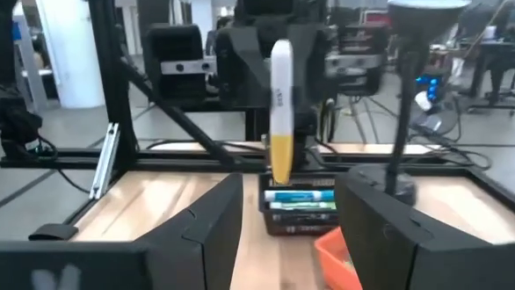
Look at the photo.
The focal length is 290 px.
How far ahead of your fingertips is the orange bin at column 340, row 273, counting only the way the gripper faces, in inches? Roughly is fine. 5 inches.
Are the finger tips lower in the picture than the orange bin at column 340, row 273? No.
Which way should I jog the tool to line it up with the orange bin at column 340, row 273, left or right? Right.
